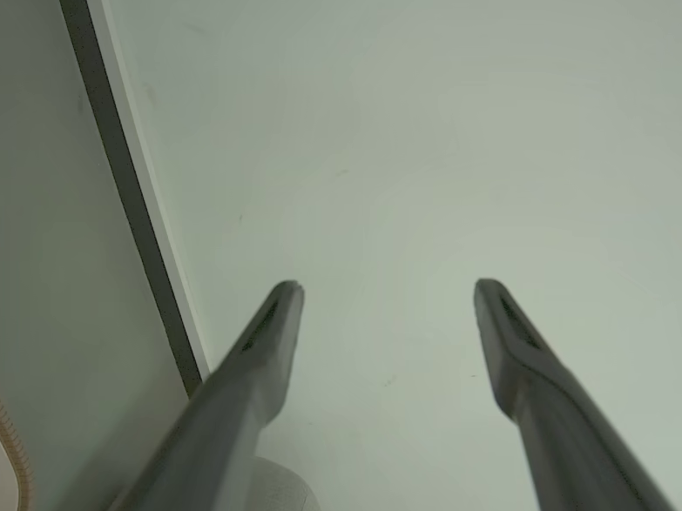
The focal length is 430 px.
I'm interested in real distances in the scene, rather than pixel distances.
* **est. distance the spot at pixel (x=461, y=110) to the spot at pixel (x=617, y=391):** 61.1 centimeters
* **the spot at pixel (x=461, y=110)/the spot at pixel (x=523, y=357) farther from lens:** the spot at pixel (x=461, y=110)
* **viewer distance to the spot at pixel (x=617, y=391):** 75.2 centimeters
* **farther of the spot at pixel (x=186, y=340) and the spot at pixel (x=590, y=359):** the spot at pixel (x=186, y=340)
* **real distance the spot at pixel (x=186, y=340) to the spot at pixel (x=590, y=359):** 76.7 centimeters
